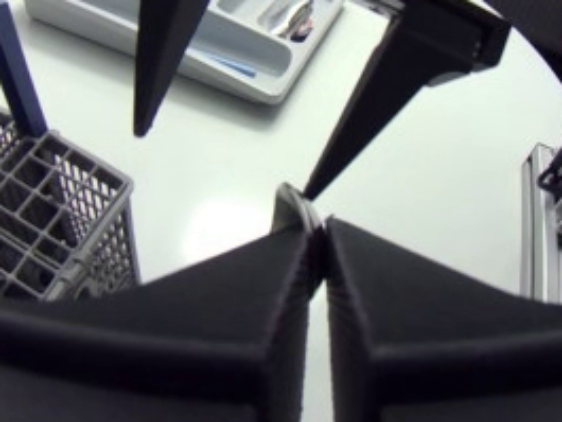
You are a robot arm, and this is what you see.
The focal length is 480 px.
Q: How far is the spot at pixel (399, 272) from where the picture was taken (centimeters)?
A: ~6.7 centimeters
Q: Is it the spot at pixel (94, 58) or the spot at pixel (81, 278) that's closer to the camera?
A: the spot at pixel (81, 278)
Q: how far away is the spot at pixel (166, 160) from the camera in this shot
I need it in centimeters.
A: ~40.4 centimeters
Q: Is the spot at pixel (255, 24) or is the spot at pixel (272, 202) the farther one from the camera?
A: the spot at pixel (255, 24)
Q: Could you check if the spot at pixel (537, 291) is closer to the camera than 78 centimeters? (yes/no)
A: yes
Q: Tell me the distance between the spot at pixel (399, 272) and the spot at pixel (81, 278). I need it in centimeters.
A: ~18.3 centimeters
